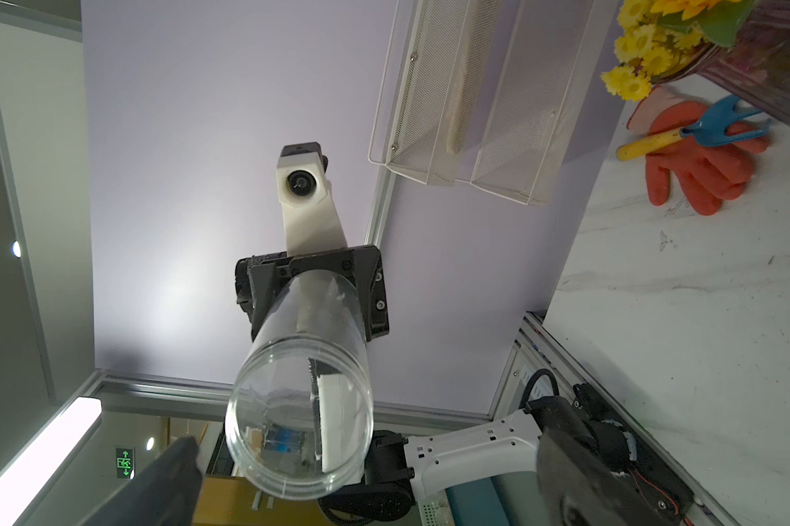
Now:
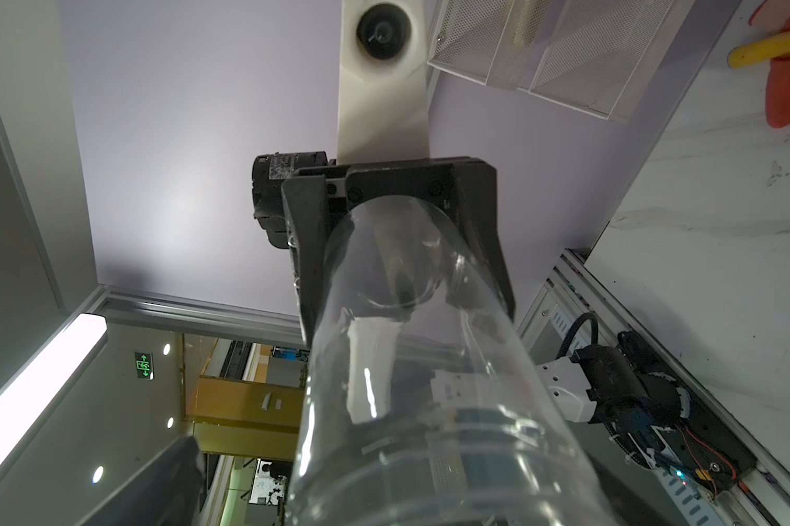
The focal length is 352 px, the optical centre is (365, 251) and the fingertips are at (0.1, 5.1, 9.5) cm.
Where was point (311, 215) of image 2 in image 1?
[263, 286]
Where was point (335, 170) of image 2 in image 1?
[284, 260]
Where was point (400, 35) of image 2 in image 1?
[310, 183]
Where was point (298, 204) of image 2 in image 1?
[257, 280]
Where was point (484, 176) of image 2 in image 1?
[369, 255]
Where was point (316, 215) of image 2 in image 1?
[266, 286]
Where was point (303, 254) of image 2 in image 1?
[256, 313]
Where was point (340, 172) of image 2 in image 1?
[287, 261]
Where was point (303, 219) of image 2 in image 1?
[259, 289]
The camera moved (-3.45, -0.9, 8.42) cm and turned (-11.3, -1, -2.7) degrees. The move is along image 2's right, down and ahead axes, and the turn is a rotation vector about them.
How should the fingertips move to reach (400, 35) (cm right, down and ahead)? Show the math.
Same point in image 1: (310, 183)
Lens distortion: small, but non-square pixels can throw off triangulation
Depth ≈ 14.4 cm
Right of the camera ≈ 1.4 cm
Down from the camera ≈ -8.2 cm
Offset = (right, down, depth) − fingertips = (1.4, -8.2, 14.4) − (0.1, 5.1, 9.5) = (1.3, -13.3, 4.9) cm
Would closing now pinch that exact spot? no
